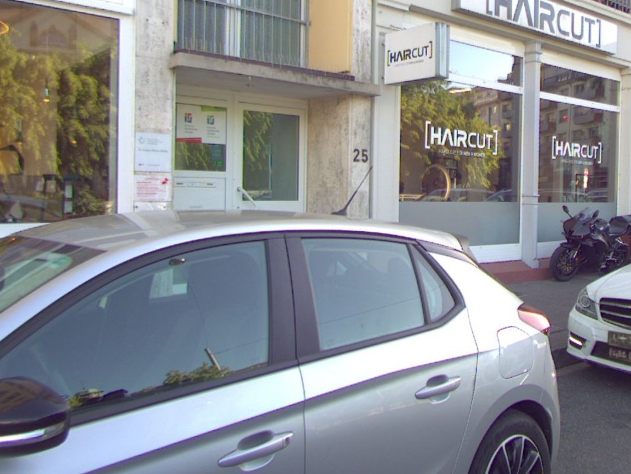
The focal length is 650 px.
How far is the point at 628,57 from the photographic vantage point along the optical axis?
437 inches

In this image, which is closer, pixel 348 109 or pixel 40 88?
pixel 348 109

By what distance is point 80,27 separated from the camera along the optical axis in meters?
7.79

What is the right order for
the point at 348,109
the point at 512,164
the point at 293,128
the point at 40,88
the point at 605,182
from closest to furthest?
the point at 348,109 → the point at 293,128 → the point at 40,88 → the point at 512,164 → the point at 605,182

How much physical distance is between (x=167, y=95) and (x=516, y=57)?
18.1ft

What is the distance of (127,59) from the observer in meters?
6.17

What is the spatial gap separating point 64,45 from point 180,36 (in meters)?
1.93

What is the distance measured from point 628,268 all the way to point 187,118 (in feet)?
16.0

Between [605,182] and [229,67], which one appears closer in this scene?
[229,67]

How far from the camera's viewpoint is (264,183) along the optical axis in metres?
9.33

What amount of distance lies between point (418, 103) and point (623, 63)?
16.5 ft

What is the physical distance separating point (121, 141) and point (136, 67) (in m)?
0.67

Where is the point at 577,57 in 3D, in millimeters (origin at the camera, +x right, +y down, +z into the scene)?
(4448, -2940, 10516)

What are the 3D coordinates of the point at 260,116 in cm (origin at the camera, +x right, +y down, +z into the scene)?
(-77, -166, 933)

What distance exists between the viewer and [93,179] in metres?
6.40

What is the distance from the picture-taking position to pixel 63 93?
8349 mm

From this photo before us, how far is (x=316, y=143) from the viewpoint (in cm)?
821

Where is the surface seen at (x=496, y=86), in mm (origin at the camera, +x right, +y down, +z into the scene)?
(2687, -2149, 9327)

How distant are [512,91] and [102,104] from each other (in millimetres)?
5955

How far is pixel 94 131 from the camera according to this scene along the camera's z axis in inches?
291

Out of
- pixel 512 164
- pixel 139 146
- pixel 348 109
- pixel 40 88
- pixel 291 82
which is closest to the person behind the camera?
pixel 139 146

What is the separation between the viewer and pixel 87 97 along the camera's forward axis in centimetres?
763

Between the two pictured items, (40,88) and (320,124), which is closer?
(320,124)
